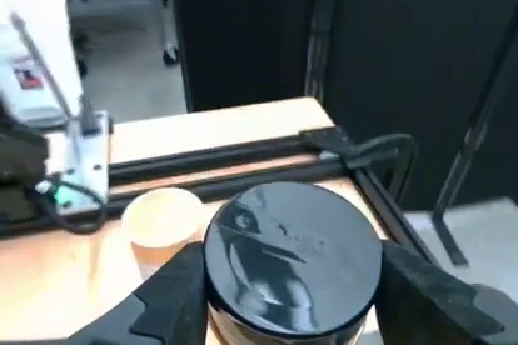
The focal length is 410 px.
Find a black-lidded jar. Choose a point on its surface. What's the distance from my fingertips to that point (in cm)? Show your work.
Where the fingertips would meet: pixel (293, 259), depth ~ 10.9 cm
Black-lidded jar: pixel (292, 240), depth ~ 10.0 cm
Ahead = object depth - fingertip depth = 10.0 - 10.9 = -0.9 cm
Right of the fingertips ~ -0.1 cm
Down from the fingertips ~ -0.6 cm
Distance = sqrt(ahead**2 + right**2 + down**2) = sqrt((-0.9)**2 + (-0.1)**2 + (-0.6)**2) = 1.1 cm
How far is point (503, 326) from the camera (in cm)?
6.3
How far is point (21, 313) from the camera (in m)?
0.361
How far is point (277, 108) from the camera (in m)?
0.608
